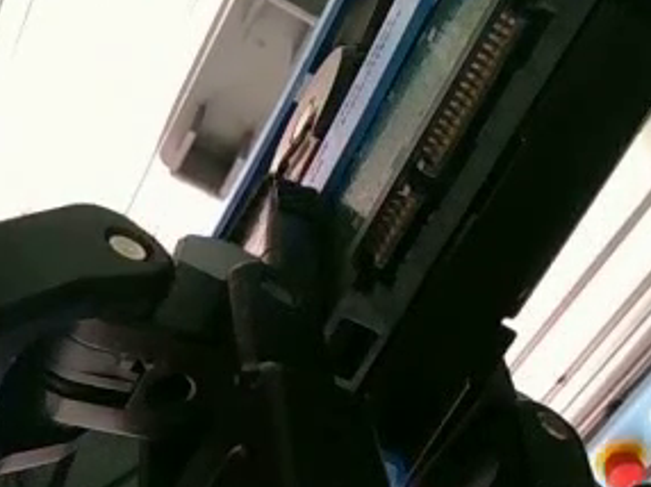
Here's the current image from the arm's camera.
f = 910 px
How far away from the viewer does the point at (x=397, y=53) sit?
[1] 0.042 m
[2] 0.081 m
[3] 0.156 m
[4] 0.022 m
[3] 0.156 m
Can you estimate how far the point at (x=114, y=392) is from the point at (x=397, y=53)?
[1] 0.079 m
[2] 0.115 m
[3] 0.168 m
[1] 0.079 m
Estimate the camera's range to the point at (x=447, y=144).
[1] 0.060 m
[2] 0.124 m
[2] 0.124 m
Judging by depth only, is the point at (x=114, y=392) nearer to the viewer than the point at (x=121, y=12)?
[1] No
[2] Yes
[2] Yes
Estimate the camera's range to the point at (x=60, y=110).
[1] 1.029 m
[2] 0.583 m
[2] 0.583 m
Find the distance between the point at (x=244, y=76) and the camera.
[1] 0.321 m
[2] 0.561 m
[2] 0.561 m
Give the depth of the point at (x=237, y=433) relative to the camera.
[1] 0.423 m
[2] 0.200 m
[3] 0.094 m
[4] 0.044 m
[3] 0.094 m
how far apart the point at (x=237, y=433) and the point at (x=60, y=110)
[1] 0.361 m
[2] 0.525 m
[2] 0.525 m
